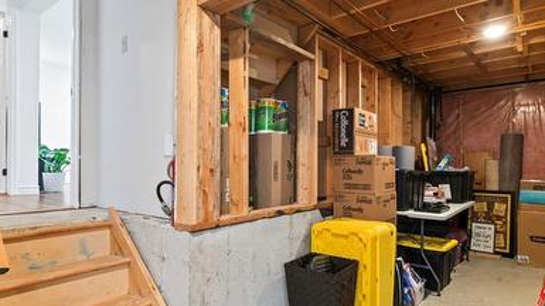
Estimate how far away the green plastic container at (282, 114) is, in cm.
267.8
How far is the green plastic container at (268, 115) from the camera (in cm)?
258.0
